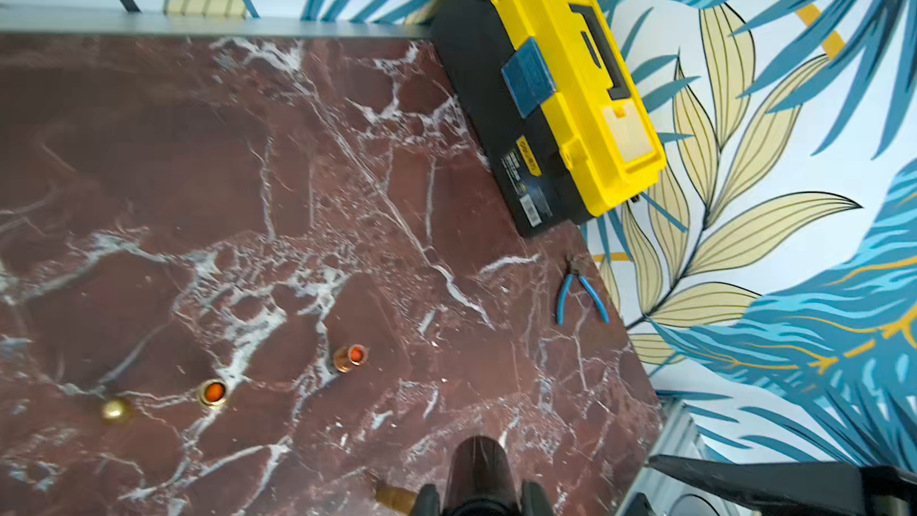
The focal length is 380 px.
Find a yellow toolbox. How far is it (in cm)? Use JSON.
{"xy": [520, 32], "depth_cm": 45.5}
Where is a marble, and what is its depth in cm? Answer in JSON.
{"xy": [206, 208], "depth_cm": 34.5}
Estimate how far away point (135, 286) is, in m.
0.301
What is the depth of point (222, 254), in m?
0.343
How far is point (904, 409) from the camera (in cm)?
50.9
